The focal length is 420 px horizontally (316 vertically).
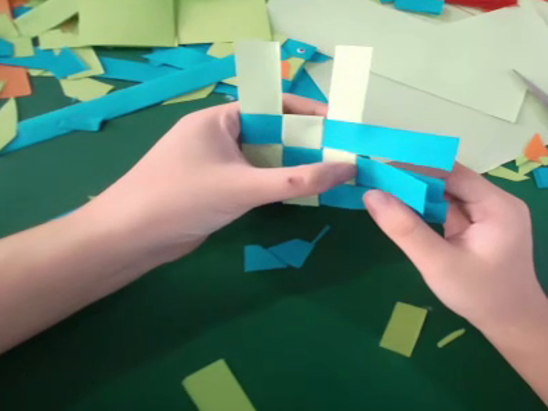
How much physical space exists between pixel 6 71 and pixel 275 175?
20.3 centimetres

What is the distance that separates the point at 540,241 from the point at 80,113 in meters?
0.306

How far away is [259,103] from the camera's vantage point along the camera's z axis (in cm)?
19.7

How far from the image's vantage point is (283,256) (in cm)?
26.0

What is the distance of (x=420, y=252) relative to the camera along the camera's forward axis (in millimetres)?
185

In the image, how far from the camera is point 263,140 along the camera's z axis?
206 mm

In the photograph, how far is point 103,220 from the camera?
0.630ft

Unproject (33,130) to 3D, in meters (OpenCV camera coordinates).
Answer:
(-0.130, -0.059, 0.279)

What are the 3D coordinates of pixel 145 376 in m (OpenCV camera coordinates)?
(-0.056, 0.106, 0.255)

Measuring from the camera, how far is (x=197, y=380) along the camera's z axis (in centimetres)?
25.1

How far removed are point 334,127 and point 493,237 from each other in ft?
0.329

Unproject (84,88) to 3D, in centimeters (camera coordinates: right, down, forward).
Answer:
(-10.9, -9.4, 28.2)

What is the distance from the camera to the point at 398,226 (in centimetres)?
18.6

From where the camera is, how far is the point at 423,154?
0.571ft

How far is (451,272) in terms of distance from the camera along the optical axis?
0.608ft
